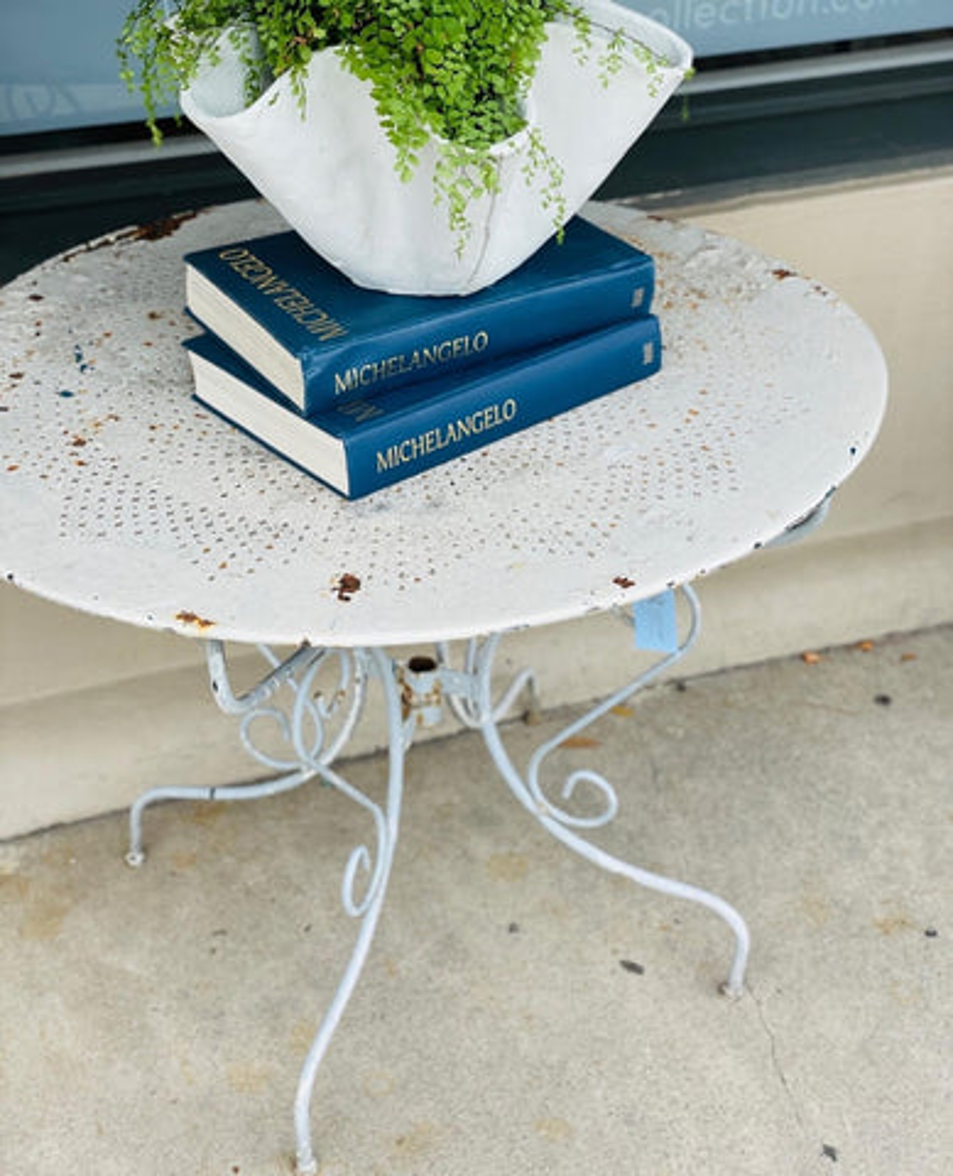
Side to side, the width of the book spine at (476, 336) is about 0.05 meters.
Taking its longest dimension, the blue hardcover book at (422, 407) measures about 0.37 meters.
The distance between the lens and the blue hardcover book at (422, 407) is 1.71 meters.
